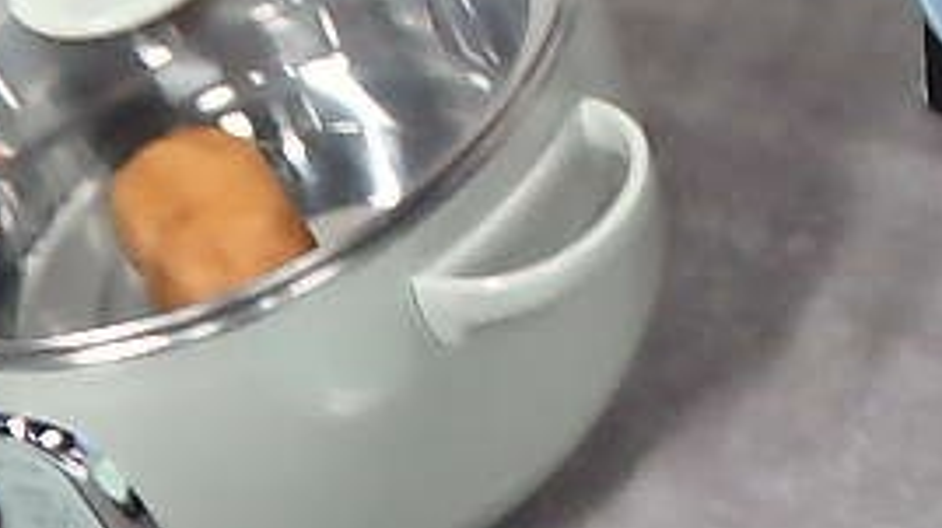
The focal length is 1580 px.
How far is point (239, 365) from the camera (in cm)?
38.7
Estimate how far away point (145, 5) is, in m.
0.42
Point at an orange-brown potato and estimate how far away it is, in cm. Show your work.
Position in the image: (204, 211)
Endpoints: (126, 254), (273, 172)
Apparent span = √((273 - 126)² + (254 - 172)²) = 168 px
Real span ≈ 5.1 cm
Depth = focal length × real span / apparent span = 1580 × 5.1 / 168 = 48.0 cm
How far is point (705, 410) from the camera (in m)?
0.49
